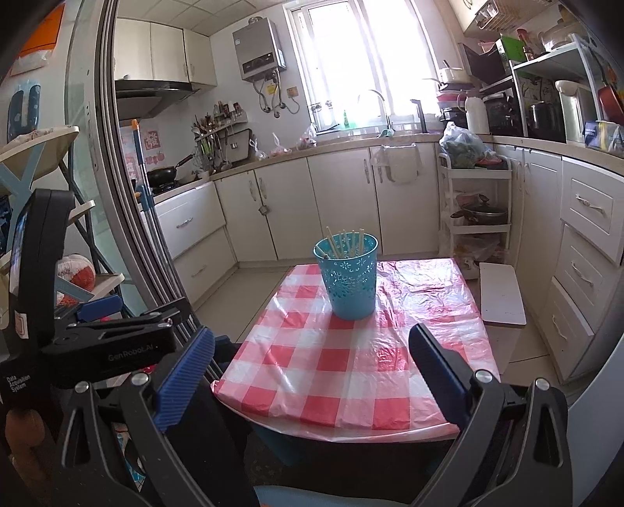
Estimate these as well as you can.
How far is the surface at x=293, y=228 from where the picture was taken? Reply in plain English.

1582 mm or so.

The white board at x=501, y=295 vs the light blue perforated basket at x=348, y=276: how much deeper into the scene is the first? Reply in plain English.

by 191 mm

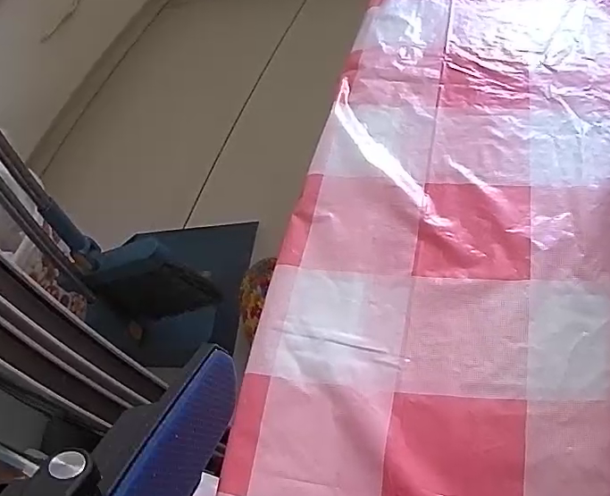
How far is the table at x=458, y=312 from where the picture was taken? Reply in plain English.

237 mm or so.

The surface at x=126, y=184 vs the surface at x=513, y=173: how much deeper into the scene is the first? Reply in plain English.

by 783 mm

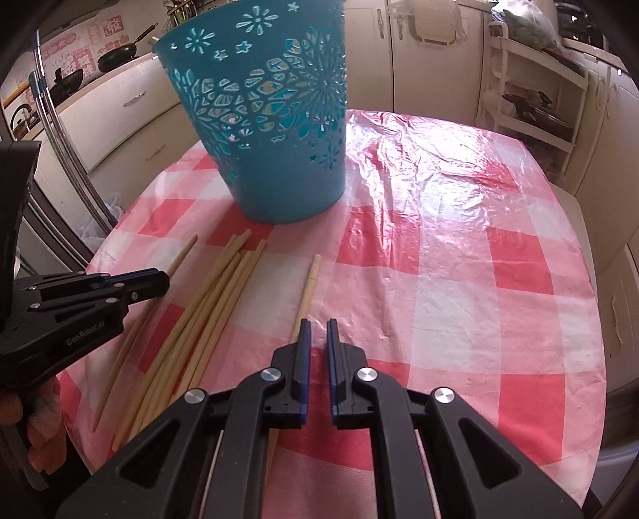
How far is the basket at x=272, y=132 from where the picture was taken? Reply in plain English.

122 mm or so.

